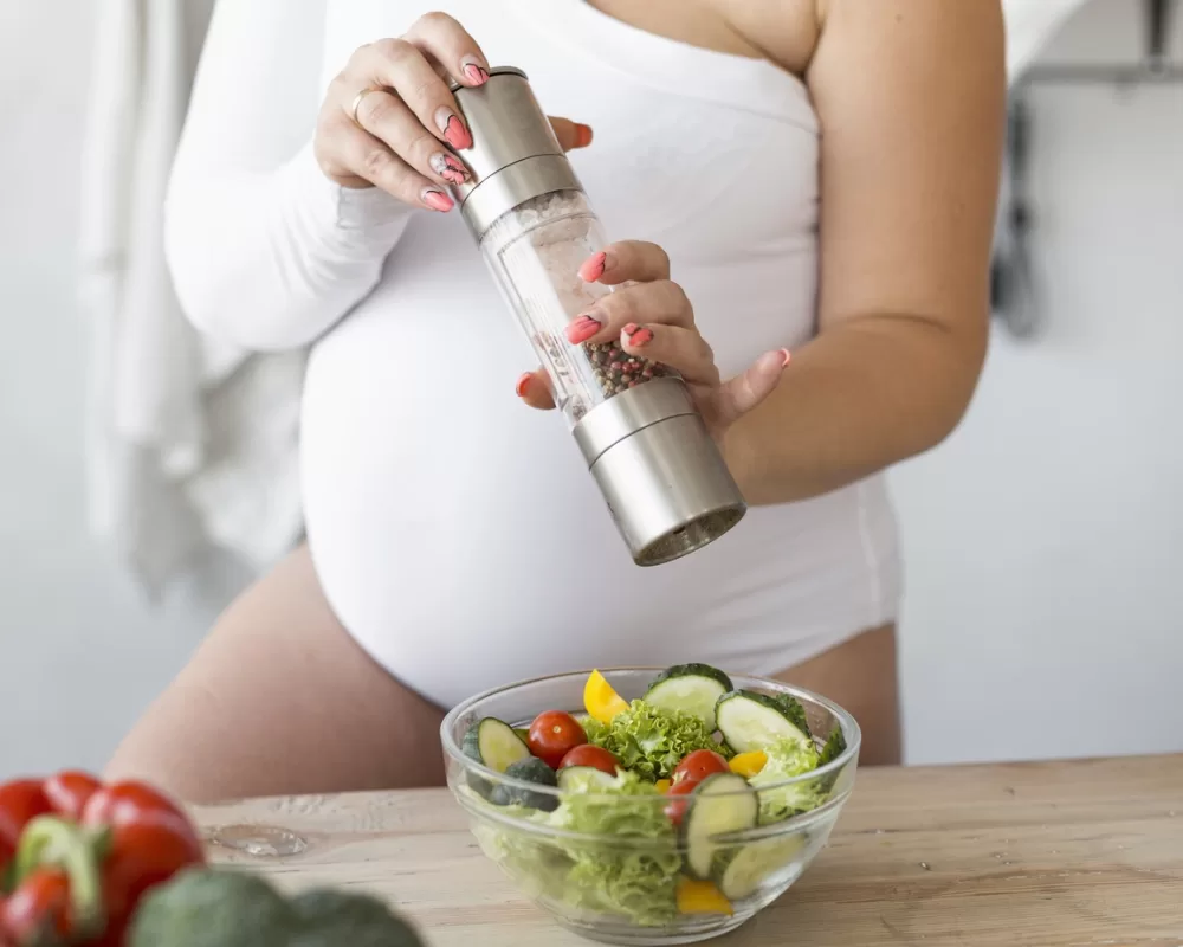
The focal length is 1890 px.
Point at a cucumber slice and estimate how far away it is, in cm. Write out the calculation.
Pixel: (716, 818)
Edge pixels: (689, 870), (738, 775)
Size in the image = √((738 − 689)² + (870 − 775)²) = 107 px
True size ≈ 4.2 cm
Depth = focal length × true size / size in the image = 1890 × 4.2 / 107 = 74.2 cm
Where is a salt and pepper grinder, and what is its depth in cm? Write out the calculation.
Pixel: (586, 377)
Edge pixels: (469, 89), (692, 551)
Size in the image = √((692 − 469)² + (551 − 89)²) = 513 px
True size ≈ 22.9 cm
Depth = focal length × true size / size in the image = 1890 × 22.9 / 513 = 84.4 cm
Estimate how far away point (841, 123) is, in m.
1.10
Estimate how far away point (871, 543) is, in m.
1.16
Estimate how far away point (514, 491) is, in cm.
105.6
